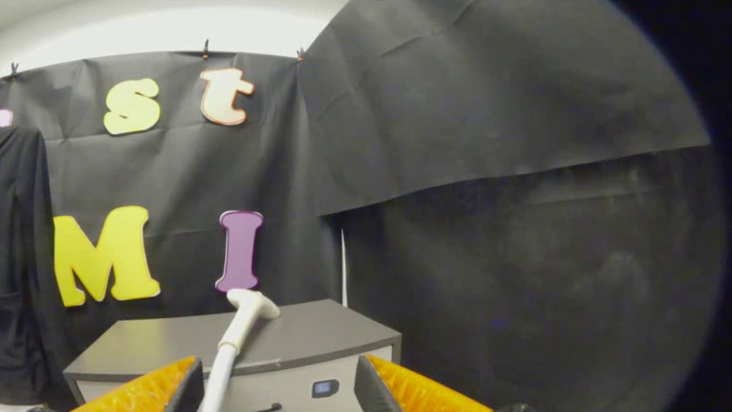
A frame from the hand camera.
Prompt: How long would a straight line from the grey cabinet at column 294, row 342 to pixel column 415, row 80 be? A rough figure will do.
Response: 62 centimeters

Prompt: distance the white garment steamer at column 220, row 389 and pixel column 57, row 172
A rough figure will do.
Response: 88 centimeters

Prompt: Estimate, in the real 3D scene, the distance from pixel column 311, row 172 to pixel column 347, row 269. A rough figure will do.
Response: 39 centimeters

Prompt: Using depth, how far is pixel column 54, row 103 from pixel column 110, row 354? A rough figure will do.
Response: 97 centimeters

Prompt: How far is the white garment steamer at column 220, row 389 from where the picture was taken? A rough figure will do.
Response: 26 centimeters

